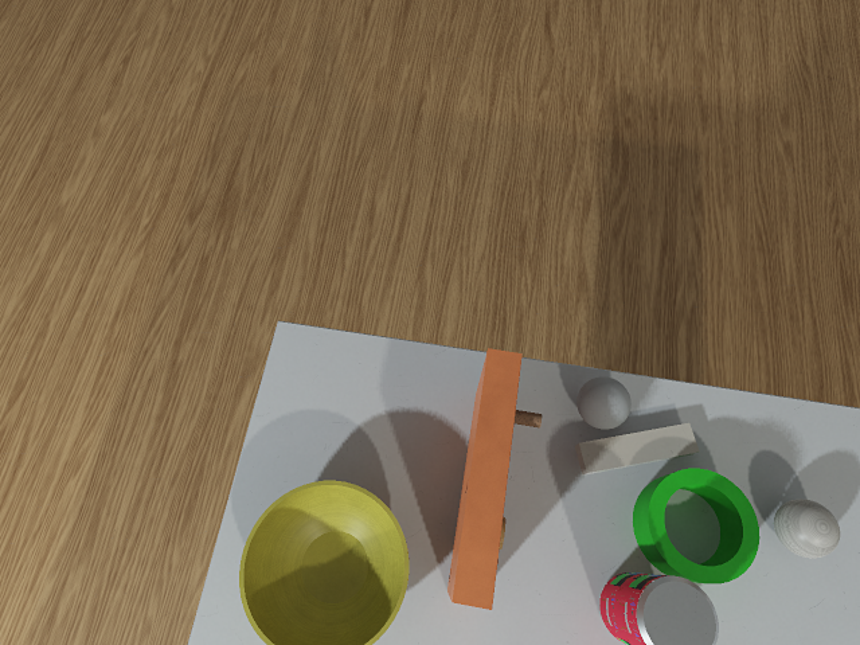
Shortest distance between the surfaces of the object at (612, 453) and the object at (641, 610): 10.1cm
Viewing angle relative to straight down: 22 degrees
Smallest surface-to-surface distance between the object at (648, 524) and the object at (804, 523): 3.0cm
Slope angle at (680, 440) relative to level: 0 degrees
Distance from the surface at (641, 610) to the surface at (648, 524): 11.0cm
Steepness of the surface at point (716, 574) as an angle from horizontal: 0 degrees
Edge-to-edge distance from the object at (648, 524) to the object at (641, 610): 1.5cm
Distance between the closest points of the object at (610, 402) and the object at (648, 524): 6.6cm
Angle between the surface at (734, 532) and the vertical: 0 degrees
